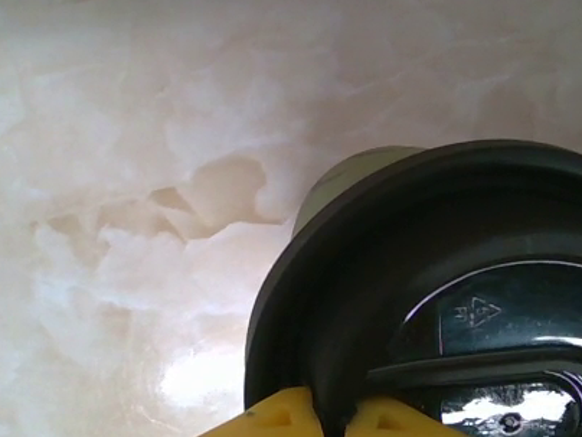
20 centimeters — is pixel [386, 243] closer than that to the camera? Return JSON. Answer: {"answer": true}
